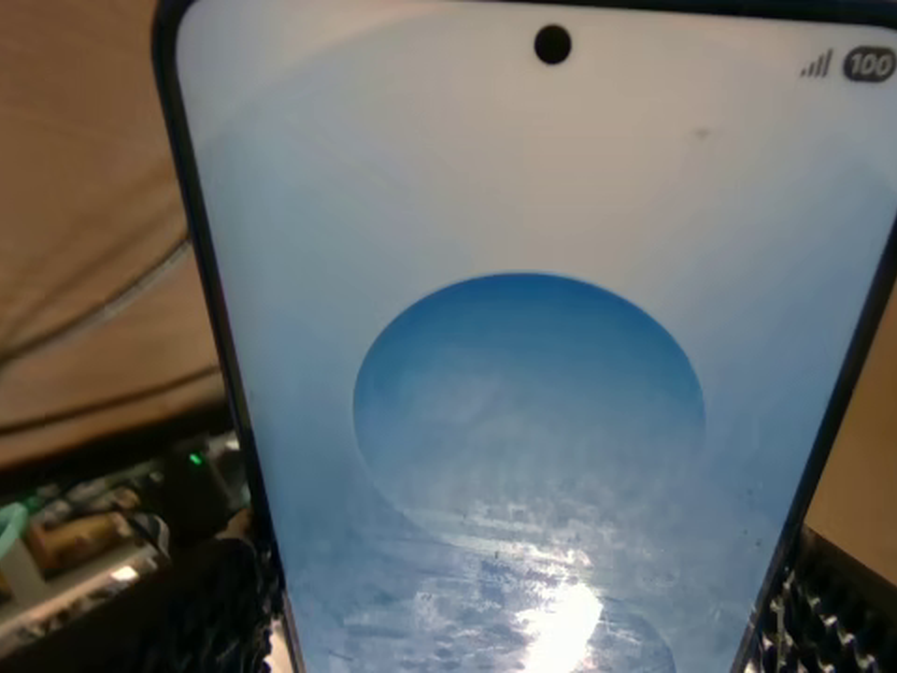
Give the horizontal offset in the image from the fingertips to the phone at (554,208). Measure in mm. No need to be exact. Return JSON. Use signs: + is right.
Answer: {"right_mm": 4}
wrist camera: gripper needs up or down to point at the phone at (554,208)? Return JSON.
Answer: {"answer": "up"}
